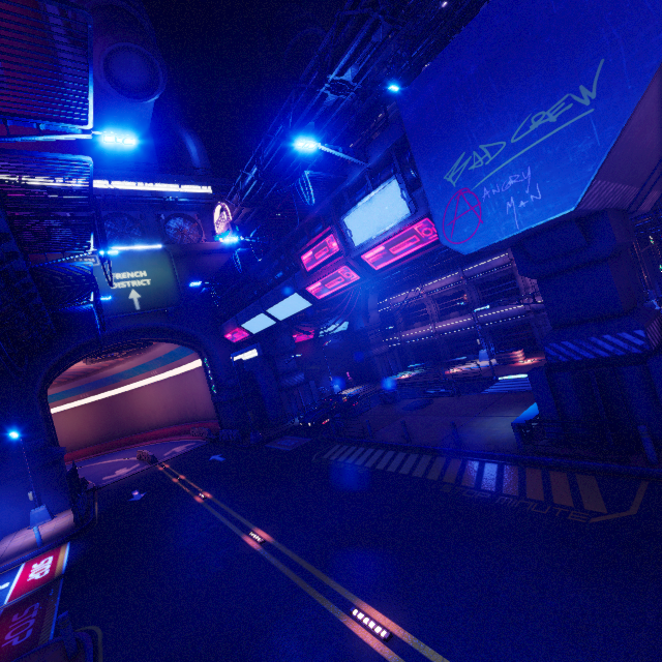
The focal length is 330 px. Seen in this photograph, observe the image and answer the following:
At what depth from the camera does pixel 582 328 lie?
37.5 ft

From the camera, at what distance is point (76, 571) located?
44.7 feet

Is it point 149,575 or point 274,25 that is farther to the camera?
point 274,25

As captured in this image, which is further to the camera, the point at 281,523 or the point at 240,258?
the point at 240,258

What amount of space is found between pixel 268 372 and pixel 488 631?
85.9 feet

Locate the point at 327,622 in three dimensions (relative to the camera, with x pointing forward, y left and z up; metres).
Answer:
(7.50, 0.08, -6.60)

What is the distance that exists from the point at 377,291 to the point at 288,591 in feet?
105

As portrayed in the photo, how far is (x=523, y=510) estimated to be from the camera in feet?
30.5

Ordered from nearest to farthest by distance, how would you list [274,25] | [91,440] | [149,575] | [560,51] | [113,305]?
[560,51], [149,575], [113,305], [274,25], [91,440]

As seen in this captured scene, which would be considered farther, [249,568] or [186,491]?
[186,491]

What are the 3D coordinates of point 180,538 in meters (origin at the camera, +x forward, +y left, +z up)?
(13.82, 6.28, -8.66)

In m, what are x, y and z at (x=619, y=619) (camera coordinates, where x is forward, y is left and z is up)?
(5.77, -5.02, -5.02)

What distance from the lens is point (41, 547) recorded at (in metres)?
16.9

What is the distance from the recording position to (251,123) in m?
53.7

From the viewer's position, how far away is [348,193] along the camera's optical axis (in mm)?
15680

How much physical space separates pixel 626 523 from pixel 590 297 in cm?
686

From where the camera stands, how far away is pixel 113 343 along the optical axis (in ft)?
94.2

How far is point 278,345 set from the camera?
32.2 m

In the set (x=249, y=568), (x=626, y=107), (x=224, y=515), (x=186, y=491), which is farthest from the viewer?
(x=186, y=491)

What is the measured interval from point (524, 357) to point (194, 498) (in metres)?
26.3

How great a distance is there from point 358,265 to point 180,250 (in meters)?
21.8

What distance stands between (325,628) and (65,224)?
48.1 ft

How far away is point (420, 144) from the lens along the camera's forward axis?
37.3ft
